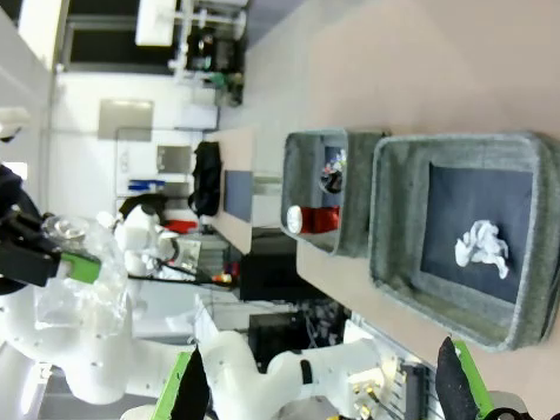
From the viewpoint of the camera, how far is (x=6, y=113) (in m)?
0.335

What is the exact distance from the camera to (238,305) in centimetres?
303.5

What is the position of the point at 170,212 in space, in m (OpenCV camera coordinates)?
(-1.524, 0.021, 5.864)

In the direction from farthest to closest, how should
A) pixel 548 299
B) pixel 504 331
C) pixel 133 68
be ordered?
1. pixel 133 68
2. pixel 504 331
3. pixel 548 299

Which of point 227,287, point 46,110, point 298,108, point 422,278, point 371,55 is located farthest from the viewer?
point 46,110

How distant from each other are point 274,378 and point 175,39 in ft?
17.444

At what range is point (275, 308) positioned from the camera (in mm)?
3171

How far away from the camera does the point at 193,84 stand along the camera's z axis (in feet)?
18.956

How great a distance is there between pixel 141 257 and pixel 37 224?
1458 mm

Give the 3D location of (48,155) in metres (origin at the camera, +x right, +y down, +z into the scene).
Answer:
(-3.258, -0.814, 5.481)

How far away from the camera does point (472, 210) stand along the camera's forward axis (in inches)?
20.55

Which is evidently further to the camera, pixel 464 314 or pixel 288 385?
pixel 288 385

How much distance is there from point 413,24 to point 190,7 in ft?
16.559

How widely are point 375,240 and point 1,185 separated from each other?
49.1 centimetres

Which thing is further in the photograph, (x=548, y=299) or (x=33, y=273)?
(x=548, y=299)

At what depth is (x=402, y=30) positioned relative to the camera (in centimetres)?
67.1

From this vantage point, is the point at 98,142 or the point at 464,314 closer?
the point at 464,314

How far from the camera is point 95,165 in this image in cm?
570.2

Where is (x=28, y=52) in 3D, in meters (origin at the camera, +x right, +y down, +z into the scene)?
(-2.836, -1.843, 4.102)

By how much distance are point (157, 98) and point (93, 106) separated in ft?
3.056

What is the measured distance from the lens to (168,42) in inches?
205.56

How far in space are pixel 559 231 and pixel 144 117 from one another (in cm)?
608.3

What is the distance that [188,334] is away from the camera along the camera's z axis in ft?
9.440
